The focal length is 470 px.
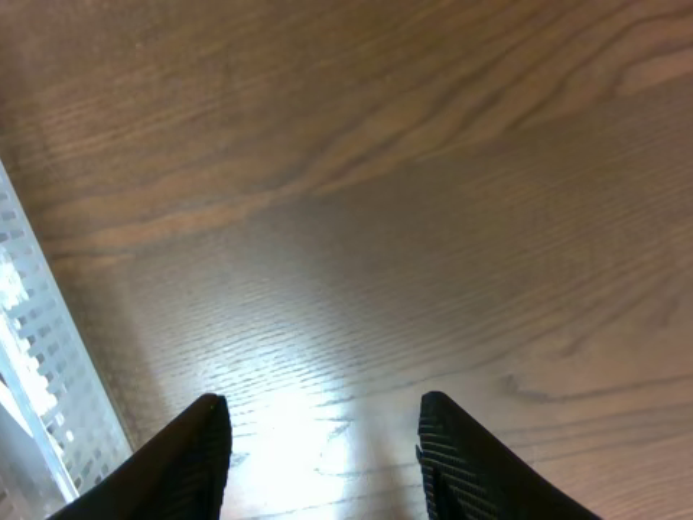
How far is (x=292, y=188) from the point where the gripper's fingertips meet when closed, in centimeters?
25.4

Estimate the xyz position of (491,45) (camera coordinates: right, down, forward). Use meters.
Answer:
(0.097, -0.145, 0.321)

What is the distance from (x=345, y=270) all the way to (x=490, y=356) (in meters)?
0.132

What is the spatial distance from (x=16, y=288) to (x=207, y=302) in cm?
12.4

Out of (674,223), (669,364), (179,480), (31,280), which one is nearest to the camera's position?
(179,480)

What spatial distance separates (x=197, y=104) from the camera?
12.40 inches

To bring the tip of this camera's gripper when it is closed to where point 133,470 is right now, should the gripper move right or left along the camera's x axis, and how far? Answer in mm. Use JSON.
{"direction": "left", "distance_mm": 22}

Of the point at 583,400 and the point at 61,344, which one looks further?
the point at 583,400

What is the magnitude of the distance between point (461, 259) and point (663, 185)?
15.3 centimetres

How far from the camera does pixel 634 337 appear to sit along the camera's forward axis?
1.229ft

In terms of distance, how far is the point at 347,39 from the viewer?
0.313 meters

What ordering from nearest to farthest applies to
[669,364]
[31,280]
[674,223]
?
[31,280] < [674,223] < [669,364]

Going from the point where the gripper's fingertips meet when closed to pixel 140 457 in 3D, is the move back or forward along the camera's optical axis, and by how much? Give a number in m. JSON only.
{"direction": "back", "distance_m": 0.029}

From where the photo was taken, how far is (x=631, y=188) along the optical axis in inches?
13.75

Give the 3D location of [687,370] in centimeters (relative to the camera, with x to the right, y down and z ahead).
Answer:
(26.8, 8.7, 38.4)

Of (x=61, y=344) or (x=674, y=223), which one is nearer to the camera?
(x=61, y=344)

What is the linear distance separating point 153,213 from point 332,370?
179 mm

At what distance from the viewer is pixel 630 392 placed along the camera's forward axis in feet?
1.263

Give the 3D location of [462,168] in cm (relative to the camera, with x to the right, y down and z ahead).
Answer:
(8.2, -6.5, 33.7)

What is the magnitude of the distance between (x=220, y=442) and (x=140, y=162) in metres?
0.282

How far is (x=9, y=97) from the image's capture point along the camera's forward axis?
305mm

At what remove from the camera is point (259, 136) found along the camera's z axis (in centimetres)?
32.3

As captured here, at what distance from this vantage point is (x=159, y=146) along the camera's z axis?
31.9 centimetres

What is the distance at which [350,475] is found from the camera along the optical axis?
0.385 metres

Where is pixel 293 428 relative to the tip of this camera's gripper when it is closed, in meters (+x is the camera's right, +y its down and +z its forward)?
(-0.036, 0.100, 0.278)

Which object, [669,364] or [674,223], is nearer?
[674,223]

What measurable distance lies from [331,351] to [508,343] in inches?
5.39
